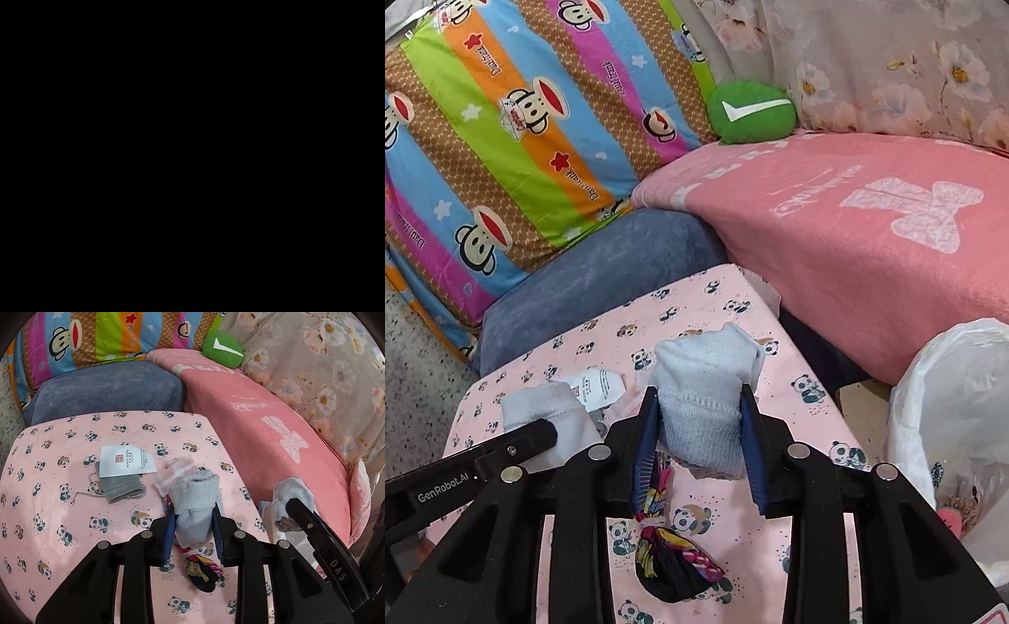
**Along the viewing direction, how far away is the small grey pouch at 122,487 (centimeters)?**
23.3

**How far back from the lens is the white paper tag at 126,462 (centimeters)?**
26.2

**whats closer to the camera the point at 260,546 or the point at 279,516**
point at 260,546

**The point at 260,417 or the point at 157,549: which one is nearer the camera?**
point at 157,549

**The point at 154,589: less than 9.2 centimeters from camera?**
nope

